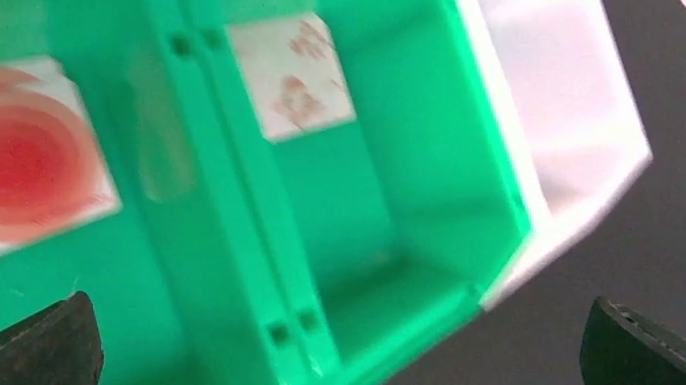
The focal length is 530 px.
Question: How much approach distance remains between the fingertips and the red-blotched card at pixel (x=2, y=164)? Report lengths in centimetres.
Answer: 8.8

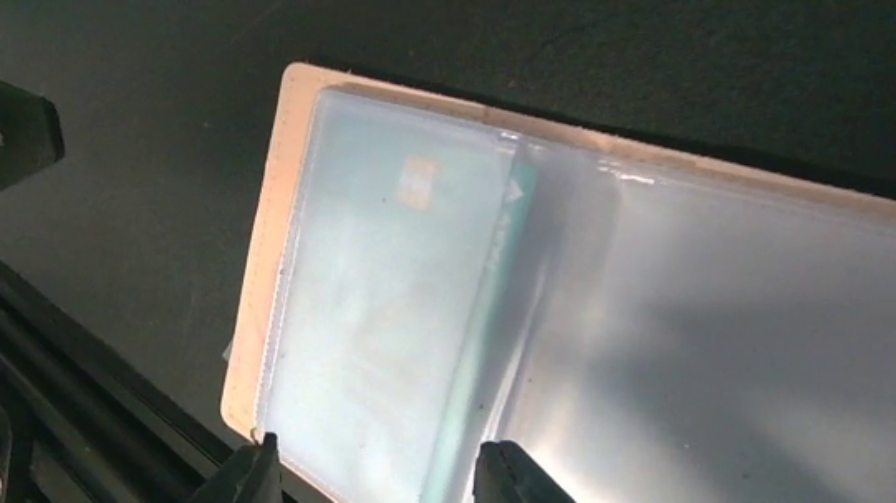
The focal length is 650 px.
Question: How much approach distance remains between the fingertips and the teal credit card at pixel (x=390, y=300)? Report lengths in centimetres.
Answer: 5.5

